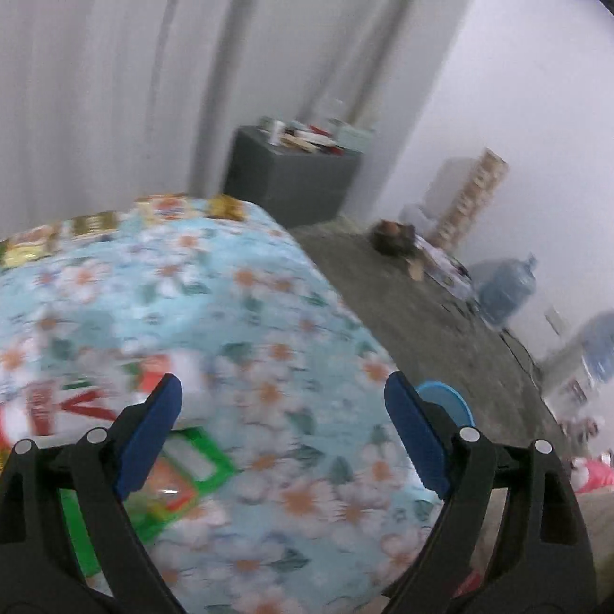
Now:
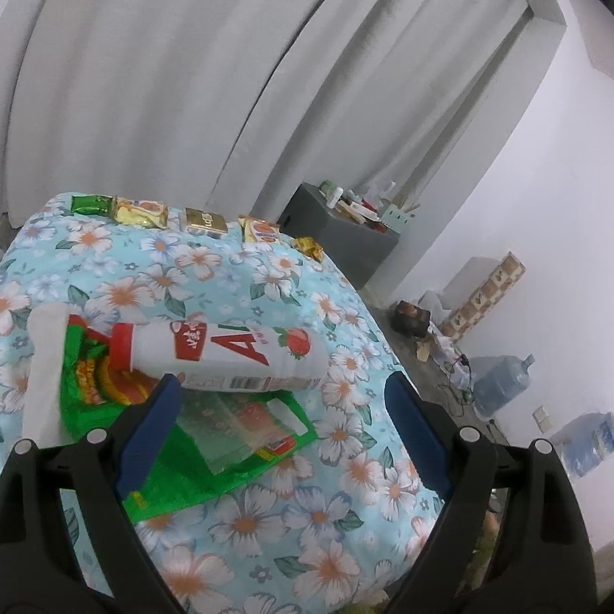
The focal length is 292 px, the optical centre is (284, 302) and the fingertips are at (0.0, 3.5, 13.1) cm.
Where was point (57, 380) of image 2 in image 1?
out of view
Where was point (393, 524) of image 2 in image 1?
[350, 555]
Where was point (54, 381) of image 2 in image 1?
out of view
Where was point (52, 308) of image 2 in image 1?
out of view
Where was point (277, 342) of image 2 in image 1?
[125, 390]
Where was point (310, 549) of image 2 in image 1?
[243, 595]
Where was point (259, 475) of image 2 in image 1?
[162, 533]
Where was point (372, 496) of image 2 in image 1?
[319, 527]
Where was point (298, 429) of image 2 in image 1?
[202, 472]
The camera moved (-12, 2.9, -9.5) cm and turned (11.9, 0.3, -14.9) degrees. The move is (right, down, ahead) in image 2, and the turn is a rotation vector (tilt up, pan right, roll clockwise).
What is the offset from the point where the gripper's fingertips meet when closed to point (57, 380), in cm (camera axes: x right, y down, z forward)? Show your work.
In image 1: out of view, so can't triangulate
Depth by eye ≈ 14.6 cm
Right of the camera ≈ -15.3 cm
Down from the camera ≈ 5.2 cm
Offset = (right, down, depth) - fingertips = (-15.3, 5.2, 14.6) - (0.0, 3.5, 13.1) = (-15.3, 1.7, 1.5) cm
Between the fingers? no
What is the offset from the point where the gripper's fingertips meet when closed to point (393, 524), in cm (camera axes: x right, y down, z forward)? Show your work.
In image 1: (350, 555)
Lens distortion: too large to triangulate
Depth by eye ≈ 22.9 cm
Right of the camera ≈ 11.6 cm
Down from the camera ≈ 23.9 cm
Offset = (right, down, depth) - fingertips = (11.6, 23.9, 22.9) - (0.0, 3.5, 13.1) = (11.6, 20.4, 9.8) cm
Between the fingers? no
